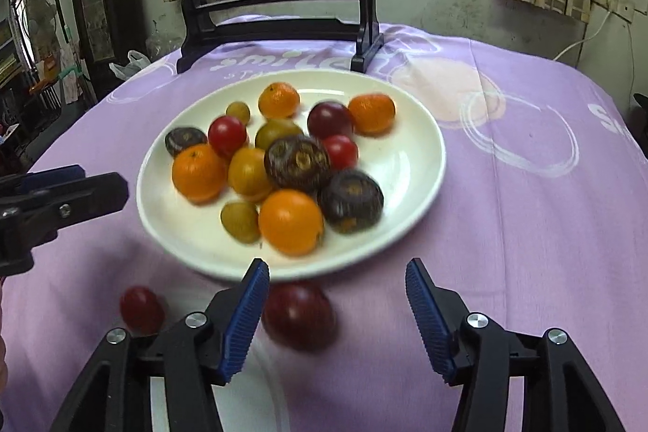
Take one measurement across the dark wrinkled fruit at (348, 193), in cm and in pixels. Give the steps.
Actual span ≈ 4.1 cm
Edges: (342, 170), (359, 230)
Apparent span = √((359 - 342)² + (230 - 170)²) = 62 px
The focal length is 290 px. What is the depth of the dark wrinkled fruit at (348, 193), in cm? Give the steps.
Distance = focal length · actual span / apparent span = 290 · 4.1 / 62 = 19.2 cm
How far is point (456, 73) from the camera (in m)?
0.34
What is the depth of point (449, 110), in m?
0.30
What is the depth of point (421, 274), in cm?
10.3
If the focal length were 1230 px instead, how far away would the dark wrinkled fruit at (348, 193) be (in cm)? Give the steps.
Distance = focal length · actual span / apparent span = 1230 · 4.1 / 62 = 81.3 cm
